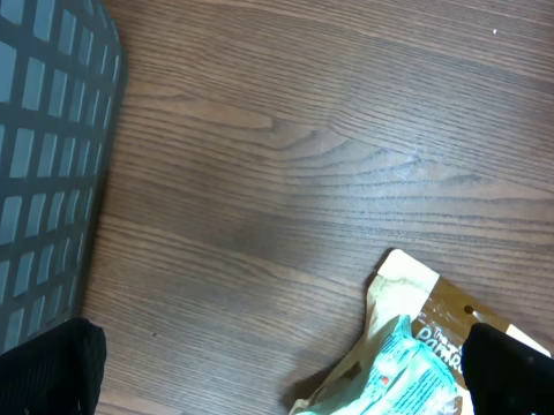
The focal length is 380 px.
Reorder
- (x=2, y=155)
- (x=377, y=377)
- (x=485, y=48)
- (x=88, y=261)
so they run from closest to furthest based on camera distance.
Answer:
(x=2, y=155) → (x=377, y=377) → (x=485, y=48) → (x=88, y=261)

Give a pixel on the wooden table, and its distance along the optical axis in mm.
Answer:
[312, 138], 325 mm

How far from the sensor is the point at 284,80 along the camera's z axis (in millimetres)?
322

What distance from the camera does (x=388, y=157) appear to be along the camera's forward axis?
0.323 meters

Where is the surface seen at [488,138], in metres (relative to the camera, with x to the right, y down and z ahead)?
(0.181, -0.059, 0.317)

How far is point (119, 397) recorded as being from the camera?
1.170 feet

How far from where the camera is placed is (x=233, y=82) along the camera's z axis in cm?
32.5

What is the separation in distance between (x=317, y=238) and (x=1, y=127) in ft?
0.776

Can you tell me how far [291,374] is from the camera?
34.4 centimetres

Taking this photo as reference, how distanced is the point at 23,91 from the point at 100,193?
0.149 metres

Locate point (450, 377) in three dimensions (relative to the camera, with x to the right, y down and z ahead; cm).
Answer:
(13.1, 12.8, 27.9)

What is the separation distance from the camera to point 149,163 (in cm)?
33.4

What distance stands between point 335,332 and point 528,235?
18.9 cm

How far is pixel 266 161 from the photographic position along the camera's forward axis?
1.078 feet

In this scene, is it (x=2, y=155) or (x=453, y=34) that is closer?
(x=2, y=155)

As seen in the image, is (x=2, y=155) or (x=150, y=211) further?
(x=150, y=211)

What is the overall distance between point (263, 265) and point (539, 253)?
242mm

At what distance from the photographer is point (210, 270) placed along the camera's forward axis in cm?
33.9
